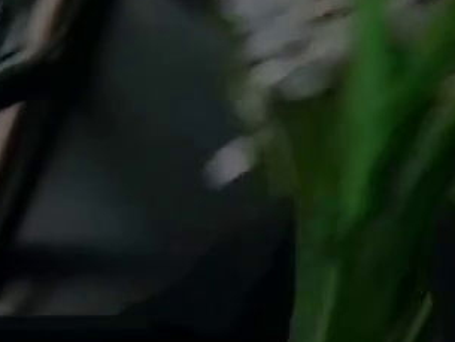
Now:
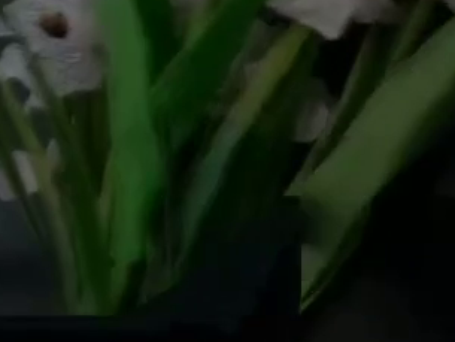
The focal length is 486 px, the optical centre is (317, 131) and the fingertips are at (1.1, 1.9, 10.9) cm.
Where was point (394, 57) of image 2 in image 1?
out of view
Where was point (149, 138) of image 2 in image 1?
[376, 128]
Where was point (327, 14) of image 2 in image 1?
out of view
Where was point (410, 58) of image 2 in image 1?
out of view
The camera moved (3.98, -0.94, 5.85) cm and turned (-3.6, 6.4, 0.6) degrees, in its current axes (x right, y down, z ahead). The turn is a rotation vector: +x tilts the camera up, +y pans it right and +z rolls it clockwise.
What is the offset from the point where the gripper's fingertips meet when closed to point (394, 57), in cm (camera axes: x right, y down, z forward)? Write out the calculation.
In image 1: out of view, so can't triangulate
Depth by eye ≈ 9.8 cm
Right of the camera = (x - centre x) · depth / focal length = (394 - 317) · 9.8 / 486 = 1.6 cm
Down from the camera = (y - centre y) · depth / focal length = (57 - 131) · 9.8 / 486 = -1.5 cm
Offset = (right, down, depth) - fingertips = (1.6, -1.5, 9.8) - (1.1, 1.9, 10.9) = (0.5, -3.4, -1.1) cm
Between the fingers? no
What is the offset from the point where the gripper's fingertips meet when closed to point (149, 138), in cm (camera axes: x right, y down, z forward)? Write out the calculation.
In image 1: (376, 128)
Lens distortion: small
Without the rotation = (376, 128) rotated by (3.6, -6.4, -0.6) degrees = (321, 97)
Shift in x = 321 - 149 = 172 px
Pixels from centre = 321 - 317 = 4 px
Depth = (focal length · move right - pixels from centre · move ahead) / shift = (486 · 3.98 - 4 · 5.85) / 172 = (1934.28 - 23.4) / 172 = 1910.88 / 172 = 11.1 cm
Right of the camera = (x - centre x) · depth / focal length = (149 - 317) · 11.1 / 486 = -3.8 cm
Down from the camera = (y - centre y) · depth / focal length = (138 - 131) · 11.1 / 486 = 0.2 cm
Offset = (right, down, depth) - fingertips = (-3.8, 0.2, 11.1) - (1.1, 1.9, 10.9) = (-4.9, -1.7, 0.2) cm
Between the fingers? maybe
